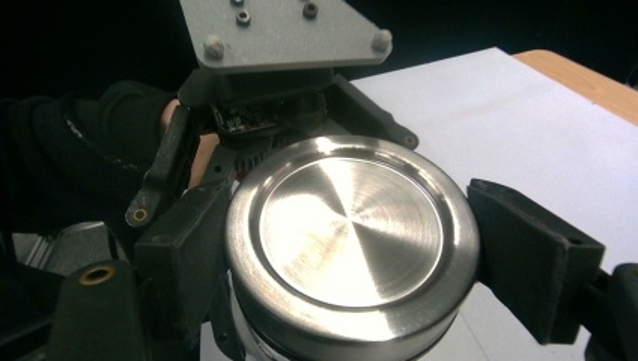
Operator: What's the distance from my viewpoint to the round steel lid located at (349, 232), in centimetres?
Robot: 8.1 centimetres
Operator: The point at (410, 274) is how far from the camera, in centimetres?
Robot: 7.5 centimetres
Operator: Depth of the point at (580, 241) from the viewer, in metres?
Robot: 0.063 metres
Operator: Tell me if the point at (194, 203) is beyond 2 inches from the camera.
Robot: yes
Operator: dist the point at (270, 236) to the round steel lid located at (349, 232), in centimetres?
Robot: 2.0 centimetres
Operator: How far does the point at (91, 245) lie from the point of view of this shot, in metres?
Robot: 1.402 metres
